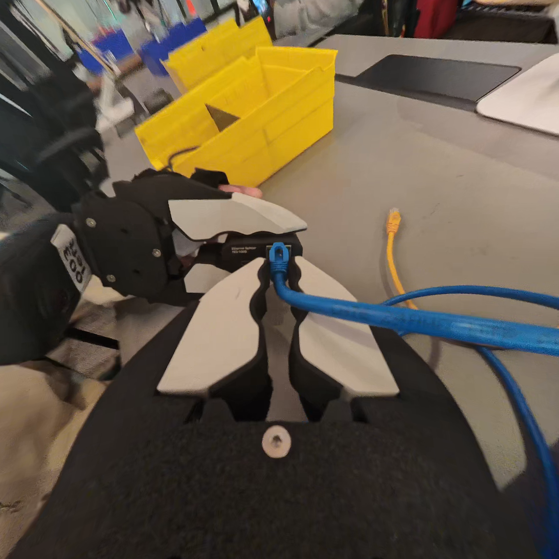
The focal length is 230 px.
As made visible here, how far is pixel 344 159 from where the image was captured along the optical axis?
36.0 cm

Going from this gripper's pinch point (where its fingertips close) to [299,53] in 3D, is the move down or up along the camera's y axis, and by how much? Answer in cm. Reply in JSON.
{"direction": "up", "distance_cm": 34.5}

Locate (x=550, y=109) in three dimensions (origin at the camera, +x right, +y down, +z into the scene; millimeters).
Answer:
(329, -206, 285)

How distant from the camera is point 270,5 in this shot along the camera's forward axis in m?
0.769

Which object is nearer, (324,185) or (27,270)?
(27,270)

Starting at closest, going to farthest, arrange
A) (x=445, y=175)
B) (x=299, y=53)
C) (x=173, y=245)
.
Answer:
(x=173, y=245) < (x=445, y=175) < (x=299, y=53)

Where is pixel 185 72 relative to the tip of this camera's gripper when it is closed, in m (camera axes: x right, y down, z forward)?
(-0.255, -0.551, 0.492)

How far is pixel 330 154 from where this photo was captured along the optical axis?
37.7cm

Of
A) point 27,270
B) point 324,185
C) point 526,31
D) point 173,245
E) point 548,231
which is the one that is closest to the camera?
point 27,270

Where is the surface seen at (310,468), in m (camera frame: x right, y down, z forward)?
(0.006, 0.037, 0.045)

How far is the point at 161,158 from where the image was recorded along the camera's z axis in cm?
45.1

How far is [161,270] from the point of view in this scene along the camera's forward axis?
0.551 ft

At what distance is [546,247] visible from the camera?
211 millimetres

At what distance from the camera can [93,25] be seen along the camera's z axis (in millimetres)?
3201

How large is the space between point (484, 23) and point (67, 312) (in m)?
3.005

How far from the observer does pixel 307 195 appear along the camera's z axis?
345 millimetres

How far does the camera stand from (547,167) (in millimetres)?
250

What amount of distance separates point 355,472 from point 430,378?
3.6 cm

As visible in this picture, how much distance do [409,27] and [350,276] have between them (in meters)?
1.055

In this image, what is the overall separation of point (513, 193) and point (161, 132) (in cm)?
52.8

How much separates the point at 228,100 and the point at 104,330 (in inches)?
54.05

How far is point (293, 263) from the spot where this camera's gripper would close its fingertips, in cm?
2.5

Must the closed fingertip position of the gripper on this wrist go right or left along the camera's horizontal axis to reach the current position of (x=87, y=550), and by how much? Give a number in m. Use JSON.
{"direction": "left", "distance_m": 0.029}

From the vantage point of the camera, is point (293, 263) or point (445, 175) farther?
point (445, 175)

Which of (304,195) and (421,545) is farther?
(304,195)

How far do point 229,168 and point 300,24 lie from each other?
846 mm

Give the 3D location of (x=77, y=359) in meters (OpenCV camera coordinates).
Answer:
(-1.080, 0.426, 1.251)
